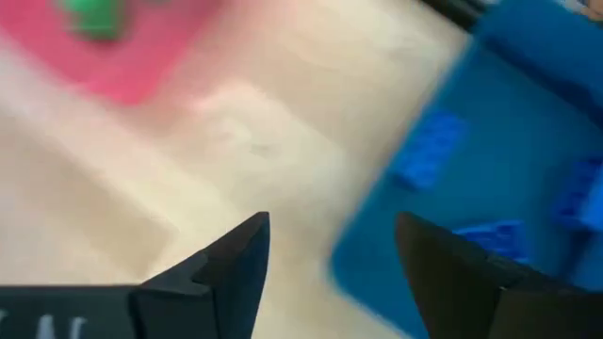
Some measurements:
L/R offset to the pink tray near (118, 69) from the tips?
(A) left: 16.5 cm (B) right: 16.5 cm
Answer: A
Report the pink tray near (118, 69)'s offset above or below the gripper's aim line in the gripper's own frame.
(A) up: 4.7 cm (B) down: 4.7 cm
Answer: A
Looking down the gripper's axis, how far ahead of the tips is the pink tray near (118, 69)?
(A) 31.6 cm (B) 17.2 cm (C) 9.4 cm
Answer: B
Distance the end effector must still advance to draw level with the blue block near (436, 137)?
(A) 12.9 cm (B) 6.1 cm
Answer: A
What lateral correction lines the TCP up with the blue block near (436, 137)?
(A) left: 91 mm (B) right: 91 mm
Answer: B
